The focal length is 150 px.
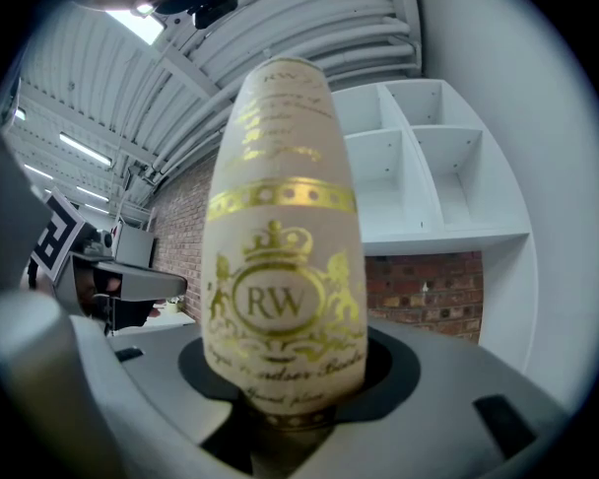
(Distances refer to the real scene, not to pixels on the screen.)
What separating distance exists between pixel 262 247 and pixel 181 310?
155.7cm

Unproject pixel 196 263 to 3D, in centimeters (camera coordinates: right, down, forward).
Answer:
(-84.8, 20.1, 107.2)

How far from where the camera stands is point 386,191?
53.2 centimetres

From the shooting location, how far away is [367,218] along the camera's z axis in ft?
1.799

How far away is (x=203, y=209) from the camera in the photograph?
1.216 m

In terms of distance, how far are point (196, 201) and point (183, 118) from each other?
1277 mm

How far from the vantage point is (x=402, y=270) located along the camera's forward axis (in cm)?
51.9

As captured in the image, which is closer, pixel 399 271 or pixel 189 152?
pixel 399 271

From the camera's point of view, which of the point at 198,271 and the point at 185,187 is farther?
the point at 185,187

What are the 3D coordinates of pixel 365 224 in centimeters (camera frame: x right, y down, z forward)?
(25.4, -5.9, 54.9)

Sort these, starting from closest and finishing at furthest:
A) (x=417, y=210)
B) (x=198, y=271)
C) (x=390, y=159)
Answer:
(x=417, y=210) → (x=390, y=159) → (x=198, y=271)

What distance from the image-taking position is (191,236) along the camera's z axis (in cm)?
120.6

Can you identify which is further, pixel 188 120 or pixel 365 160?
pixel 188 120

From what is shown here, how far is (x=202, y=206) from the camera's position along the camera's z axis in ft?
4.062

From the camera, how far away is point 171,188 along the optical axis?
6.255 feet

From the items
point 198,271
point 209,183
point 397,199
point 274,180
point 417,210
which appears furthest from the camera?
point 209,183

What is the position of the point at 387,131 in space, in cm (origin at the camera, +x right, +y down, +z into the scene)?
(25.8, -31.3, 34.0)

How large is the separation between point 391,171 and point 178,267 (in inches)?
70.03

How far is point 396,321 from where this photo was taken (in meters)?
0.483

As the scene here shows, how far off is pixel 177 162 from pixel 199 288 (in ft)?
6.035

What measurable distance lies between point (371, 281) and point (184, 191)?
2174 mm

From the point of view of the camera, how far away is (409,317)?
466 millimetres

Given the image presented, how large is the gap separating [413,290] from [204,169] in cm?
209.8
